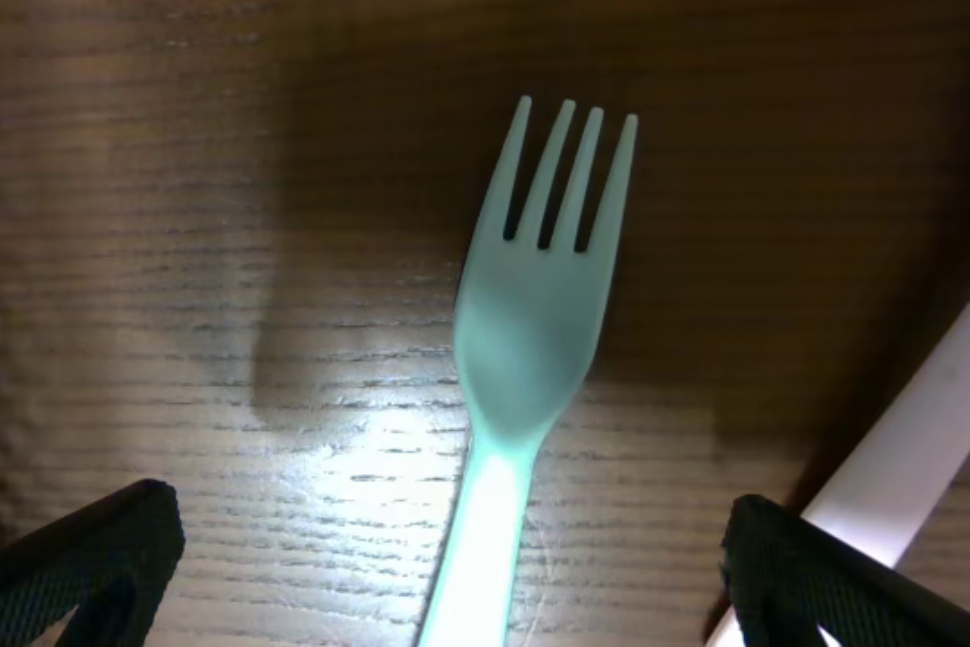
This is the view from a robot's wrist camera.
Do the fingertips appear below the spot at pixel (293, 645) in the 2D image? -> No
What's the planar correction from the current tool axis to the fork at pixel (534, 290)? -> Right by 1.5 cm / up by 3.3 cm
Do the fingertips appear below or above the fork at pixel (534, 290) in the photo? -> Below
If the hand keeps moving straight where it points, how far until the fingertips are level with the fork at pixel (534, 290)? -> About 2.5 cm
